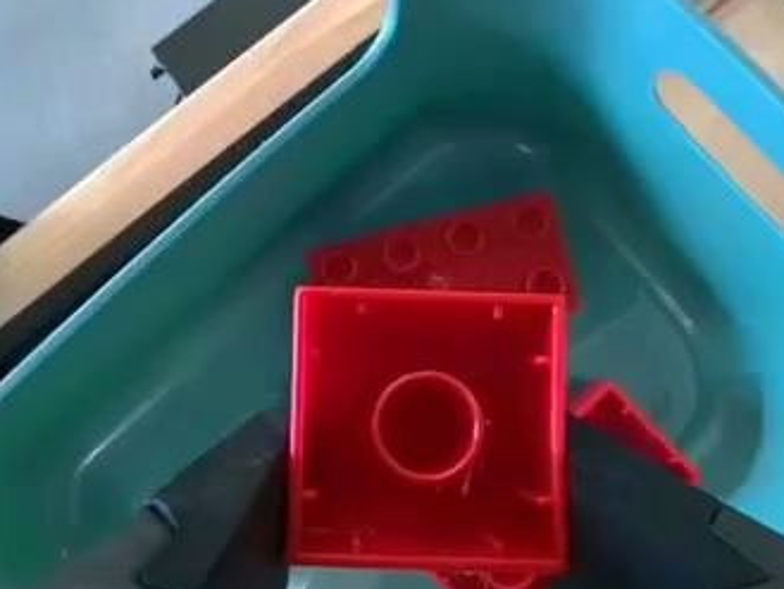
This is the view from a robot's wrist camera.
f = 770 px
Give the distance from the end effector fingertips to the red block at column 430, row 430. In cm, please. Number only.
2.0
